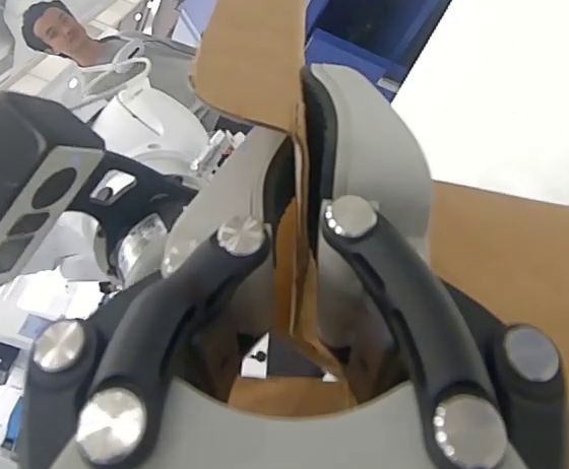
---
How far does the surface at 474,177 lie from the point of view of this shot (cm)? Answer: 45.6 centimetres
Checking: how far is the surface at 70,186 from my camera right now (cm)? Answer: 17.1 centimetres
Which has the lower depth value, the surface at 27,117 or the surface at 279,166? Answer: the surface at 279,166
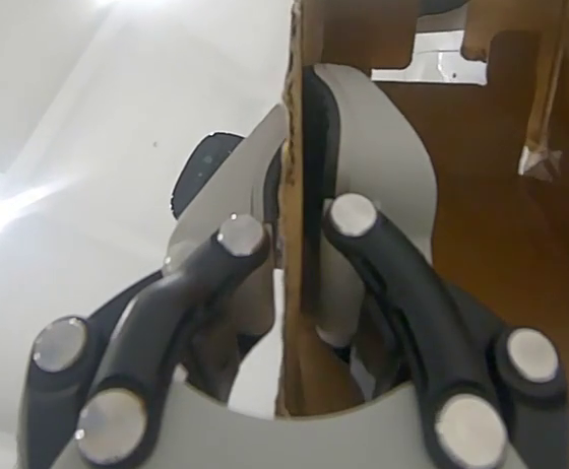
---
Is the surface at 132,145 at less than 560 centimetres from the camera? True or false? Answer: true
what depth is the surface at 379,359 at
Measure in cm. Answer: 9.0 centimetres
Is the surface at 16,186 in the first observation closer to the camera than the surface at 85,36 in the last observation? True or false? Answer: true
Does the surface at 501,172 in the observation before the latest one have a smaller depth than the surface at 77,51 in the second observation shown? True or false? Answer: true
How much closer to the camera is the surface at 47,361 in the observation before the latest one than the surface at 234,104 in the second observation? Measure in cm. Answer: 384.1 centimetres
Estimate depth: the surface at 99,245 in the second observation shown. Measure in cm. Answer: 396.8 centimetres
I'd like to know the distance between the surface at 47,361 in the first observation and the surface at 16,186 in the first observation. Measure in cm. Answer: 9.0 centimetres
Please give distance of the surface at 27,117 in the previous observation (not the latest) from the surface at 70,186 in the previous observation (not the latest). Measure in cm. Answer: 3.2 centimetres
